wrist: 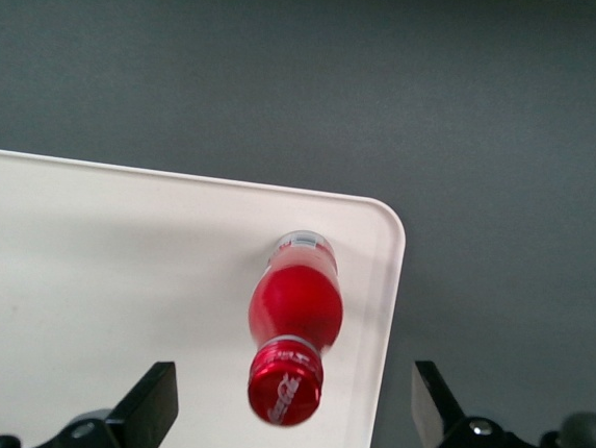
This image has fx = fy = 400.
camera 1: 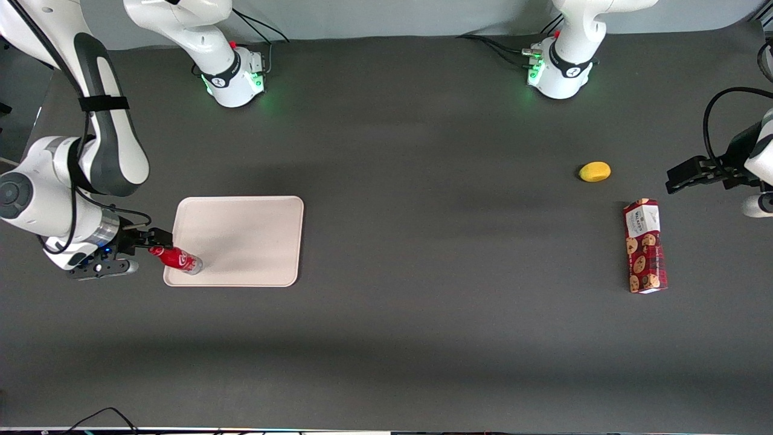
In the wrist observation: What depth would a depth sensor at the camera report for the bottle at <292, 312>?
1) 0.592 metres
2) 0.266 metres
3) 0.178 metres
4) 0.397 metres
3
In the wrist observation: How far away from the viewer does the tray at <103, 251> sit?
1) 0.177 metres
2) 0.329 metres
2
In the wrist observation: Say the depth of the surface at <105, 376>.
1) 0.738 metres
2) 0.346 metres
2
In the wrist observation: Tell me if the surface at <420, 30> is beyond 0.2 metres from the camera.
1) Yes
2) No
1
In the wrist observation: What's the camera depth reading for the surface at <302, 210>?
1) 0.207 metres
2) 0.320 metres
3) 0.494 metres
2
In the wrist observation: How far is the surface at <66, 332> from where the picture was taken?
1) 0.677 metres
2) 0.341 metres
2
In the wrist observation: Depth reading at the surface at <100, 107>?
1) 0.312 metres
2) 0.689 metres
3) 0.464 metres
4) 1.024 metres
1
